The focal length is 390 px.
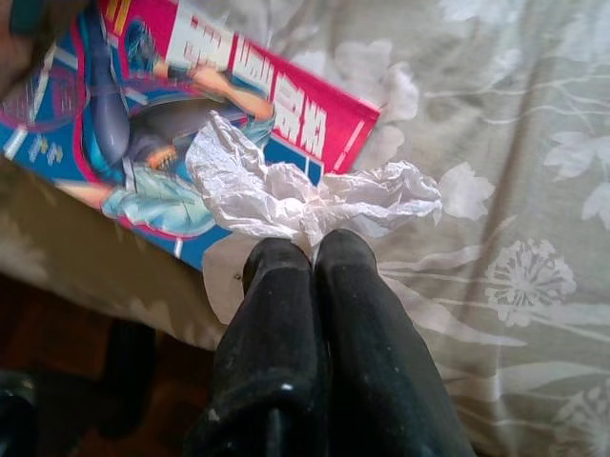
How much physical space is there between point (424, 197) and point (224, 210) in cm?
5.6

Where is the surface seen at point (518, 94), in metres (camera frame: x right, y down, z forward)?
(0.152, -0.092, 0.269)

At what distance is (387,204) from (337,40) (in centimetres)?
20.3

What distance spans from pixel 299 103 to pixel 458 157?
0.374 ft

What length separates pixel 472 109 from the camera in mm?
265

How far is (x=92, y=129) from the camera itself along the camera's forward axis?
0.240 meters

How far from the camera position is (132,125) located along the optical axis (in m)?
0.242

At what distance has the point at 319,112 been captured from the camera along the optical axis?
9.91 inches

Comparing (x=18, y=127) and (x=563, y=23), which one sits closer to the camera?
(x=18, y=127)

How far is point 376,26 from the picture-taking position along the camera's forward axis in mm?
270

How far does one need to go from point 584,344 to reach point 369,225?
0.237 meters

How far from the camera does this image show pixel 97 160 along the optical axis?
236 millimetres

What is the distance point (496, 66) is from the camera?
10.64 inches

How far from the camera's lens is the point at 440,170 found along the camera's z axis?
10.17 inches

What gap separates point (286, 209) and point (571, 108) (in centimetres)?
26.6

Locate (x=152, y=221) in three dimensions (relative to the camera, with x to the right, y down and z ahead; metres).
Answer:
(-0.091, -0.002, 0.230)

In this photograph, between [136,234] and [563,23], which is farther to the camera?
[563,23]

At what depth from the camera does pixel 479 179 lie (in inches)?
10.22

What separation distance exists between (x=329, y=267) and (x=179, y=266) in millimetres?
186

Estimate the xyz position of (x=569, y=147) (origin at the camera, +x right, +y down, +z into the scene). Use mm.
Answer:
(185, -54, 266)
